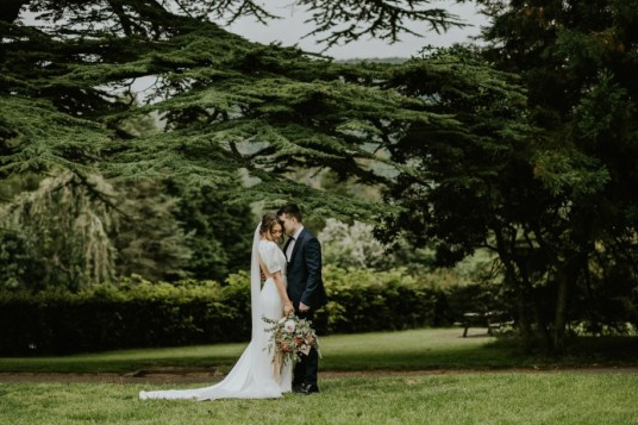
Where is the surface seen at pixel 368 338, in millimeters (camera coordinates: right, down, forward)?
(1723, 4400, 26642)

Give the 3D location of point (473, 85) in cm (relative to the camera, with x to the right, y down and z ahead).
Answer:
(249, -206, 1239)

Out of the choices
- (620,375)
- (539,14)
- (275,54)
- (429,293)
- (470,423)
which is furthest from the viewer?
(429,293)

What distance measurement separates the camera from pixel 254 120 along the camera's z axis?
1104cm

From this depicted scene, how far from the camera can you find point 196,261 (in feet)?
136

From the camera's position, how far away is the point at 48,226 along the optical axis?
2832 cm

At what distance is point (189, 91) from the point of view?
460 inches

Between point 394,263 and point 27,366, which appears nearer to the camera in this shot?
point 27,366

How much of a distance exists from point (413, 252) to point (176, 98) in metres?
31.1

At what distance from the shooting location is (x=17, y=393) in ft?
31.2

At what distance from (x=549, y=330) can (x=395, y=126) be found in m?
7.85

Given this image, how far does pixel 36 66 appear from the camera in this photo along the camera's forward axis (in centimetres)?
1284

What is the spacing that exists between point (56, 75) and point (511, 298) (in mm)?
12343

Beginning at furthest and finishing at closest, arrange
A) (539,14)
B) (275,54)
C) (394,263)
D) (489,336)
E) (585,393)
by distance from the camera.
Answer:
1. (394,263)
2. (489,336)
3. (539,14)
4. (275,54)
5. (585,393)

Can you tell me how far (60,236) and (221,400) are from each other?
2317 cm

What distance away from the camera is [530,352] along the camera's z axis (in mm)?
16572

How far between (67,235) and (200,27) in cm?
1661

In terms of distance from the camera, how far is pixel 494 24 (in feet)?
51.3

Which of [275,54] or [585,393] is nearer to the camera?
[585,393]

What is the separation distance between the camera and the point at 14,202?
91.8ft

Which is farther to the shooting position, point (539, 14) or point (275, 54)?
point (539, 14)

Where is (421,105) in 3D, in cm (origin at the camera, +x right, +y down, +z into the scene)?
(162, -168, 1203)

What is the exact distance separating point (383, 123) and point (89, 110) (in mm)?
5327
